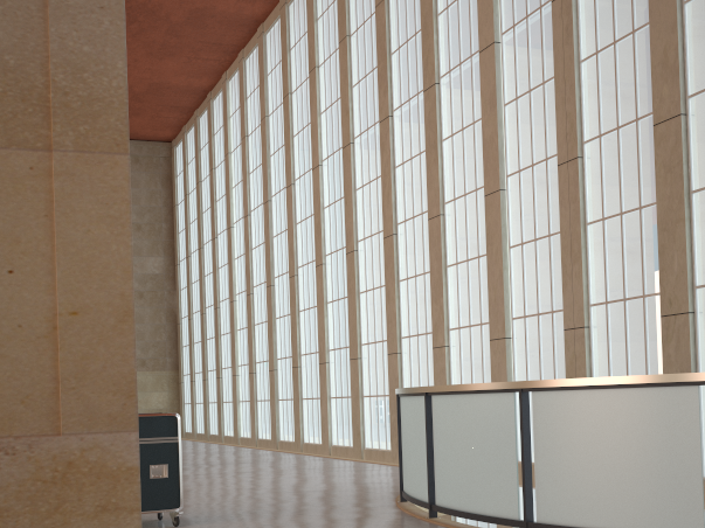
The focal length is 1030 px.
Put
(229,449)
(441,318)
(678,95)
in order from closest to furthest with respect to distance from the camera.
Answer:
(678,95) → (441,318) → (229,449)

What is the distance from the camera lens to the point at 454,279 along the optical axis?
1069 inches

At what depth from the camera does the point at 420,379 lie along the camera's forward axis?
29037mm

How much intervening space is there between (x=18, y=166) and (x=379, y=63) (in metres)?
25.1

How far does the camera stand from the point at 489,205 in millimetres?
25104

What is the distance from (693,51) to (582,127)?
11.6 ft

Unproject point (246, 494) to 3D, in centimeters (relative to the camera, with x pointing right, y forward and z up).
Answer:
(-190, 1818, -410)

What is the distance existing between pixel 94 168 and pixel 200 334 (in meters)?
49.4

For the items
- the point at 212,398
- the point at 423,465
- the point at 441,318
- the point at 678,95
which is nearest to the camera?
the point at 423,465

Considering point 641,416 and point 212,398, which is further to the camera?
point 212,398

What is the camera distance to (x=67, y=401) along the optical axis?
24.7 ft

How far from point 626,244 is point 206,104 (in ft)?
124

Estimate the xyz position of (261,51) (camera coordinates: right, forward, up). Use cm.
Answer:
(-376, 4453, 874)

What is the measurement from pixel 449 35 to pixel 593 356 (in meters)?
10.6

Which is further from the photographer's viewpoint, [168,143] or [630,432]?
[168,143]

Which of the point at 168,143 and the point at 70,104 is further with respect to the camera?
the point at 168,143

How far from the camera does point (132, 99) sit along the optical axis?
5469 centimetres

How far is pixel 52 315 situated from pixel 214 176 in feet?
150

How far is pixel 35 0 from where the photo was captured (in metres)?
7.89

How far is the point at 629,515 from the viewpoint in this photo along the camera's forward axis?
32.8 feet

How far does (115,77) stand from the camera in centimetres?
798

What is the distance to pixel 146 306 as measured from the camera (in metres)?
61.6

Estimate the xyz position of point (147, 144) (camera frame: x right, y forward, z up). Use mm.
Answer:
(-12009, 62670, 6953)
